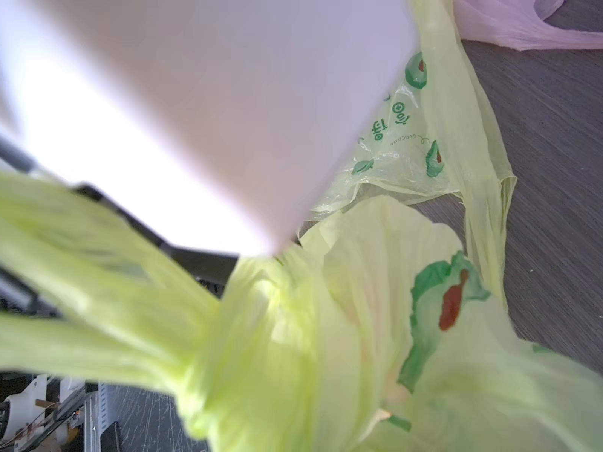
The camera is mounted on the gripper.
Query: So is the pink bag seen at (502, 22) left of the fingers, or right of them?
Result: right
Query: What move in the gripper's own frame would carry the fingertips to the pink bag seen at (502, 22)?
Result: right: 0.230m, up: 0.156m, forward: 0.301m
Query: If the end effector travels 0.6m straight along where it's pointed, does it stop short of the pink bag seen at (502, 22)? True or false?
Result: false
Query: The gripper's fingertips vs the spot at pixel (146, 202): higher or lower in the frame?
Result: lower
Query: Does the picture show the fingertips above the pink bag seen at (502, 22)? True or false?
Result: false
